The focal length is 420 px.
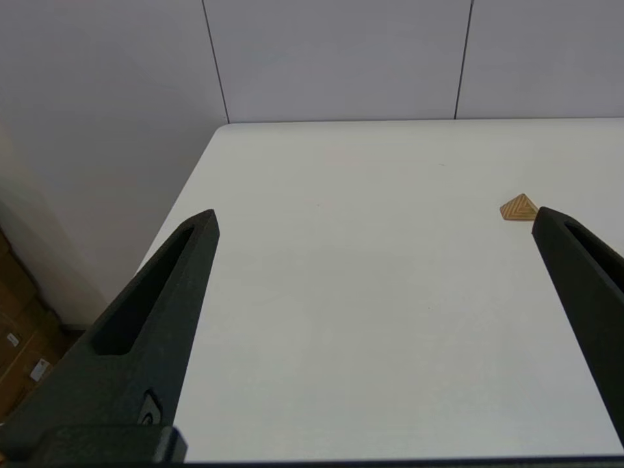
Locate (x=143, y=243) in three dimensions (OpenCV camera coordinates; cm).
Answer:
(-37.9, 2.2, 99.3)

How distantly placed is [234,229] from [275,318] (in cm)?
15.2

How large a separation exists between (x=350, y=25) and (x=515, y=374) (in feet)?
1.755

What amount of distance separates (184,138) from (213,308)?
466mm

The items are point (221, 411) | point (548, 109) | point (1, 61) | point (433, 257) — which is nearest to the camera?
point (221, 411)

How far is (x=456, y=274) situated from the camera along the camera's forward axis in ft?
1.415

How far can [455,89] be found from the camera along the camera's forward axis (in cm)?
67.2

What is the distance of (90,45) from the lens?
705 mm

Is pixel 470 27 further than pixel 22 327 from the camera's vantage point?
No

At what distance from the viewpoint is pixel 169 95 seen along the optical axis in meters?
0.745

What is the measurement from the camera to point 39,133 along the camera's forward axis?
2.710ft

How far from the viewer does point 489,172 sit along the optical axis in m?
0.575

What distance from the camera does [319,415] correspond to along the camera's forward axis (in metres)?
0.330

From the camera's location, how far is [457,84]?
26.26 inches

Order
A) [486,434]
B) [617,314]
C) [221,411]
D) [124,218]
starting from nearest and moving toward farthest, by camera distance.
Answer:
[617,314], [486,434], [221,411], [124,218]

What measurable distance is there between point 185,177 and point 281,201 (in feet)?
1.213

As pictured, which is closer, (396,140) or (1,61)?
(396,140)

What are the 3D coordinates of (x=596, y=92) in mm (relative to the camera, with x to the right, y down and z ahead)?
(469, -234, 648)

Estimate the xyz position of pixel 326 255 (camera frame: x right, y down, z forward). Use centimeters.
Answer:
(1.8, 2.5, 47.2)

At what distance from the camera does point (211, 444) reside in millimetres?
321

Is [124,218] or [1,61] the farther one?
[124,218]

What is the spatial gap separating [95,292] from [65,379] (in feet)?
4.246

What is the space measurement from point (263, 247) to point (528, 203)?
323mm
